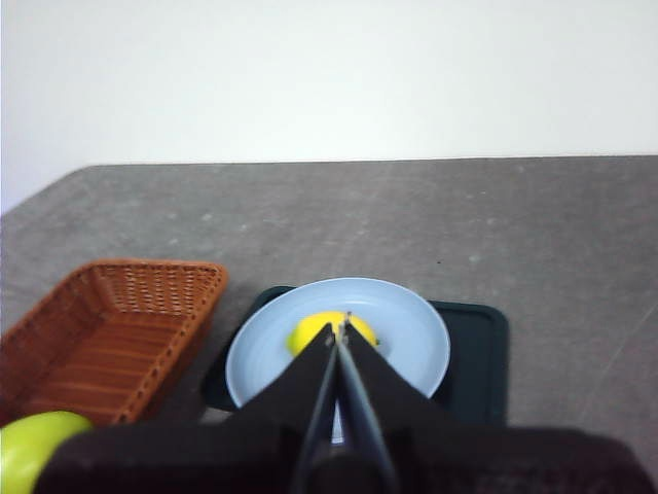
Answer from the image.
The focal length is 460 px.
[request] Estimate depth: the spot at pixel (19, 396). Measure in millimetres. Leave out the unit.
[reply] 443
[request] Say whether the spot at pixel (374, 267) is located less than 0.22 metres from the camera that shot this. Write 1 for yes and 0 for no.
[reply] 0
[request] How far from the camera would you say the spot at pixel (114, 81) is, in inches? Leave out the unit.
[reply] 33.9
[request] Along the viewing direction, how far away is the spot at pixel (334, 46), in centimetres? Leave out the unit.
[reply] 72.0
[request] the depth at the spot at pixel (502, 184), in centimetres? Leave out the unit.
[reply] 67.0
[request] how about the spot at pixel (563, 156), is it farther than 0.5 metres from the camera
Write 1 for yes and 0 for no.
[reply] 1
